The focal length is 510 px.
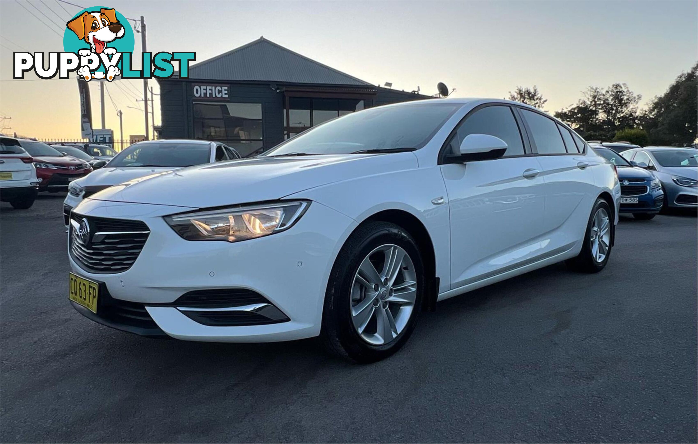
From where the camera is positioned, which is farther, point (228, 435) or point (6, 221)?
point (6, 221)

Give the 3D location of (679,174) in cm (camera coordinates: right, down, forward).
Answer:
(666, -95, 1023)

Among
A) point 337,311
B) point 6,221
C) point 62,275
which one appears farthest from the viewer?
point 6,221

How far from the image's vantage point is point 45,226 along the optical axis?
27.9ft

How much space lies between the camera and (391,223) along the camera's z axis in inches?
110

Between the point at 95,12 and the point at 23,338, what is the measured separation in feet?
65.6

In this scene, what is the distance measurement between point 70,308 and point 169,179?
1817 millimetres

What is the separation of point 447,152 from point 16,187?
32.5 feet

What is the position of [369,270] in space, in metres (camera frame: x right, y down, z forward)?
(0.11, 0.26, 2.71)

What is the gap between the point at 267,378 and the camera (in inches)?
104

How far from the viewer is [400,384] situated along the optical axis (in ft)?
8.36

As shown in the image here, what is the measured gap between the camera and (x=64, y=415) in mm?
2301

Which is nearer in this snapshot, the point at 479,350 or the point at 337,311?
the point at 337,311

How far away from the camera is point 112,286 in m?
2.44

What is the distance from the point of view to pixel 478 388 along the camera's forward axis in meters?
2.51

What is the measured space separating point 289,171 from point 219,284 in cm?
71

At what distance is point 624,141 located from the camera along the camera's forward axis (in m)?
38.1

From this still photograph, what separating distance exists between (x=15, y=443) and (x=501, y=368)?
2.29 metres

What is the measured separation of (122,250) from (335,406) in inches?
49.6

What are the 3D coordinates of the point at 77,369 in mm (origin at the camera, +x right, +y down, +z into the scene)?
(-1488, 806, 2783)

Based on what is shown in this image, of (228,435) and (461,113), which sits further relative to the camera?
(461,113)

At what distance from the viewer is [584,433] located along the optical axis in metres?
2.11

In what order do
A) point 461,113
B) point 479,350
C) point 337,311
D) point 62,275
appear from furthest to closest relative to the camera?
point 62,275
point 461,113
point 479,350
point 337,311
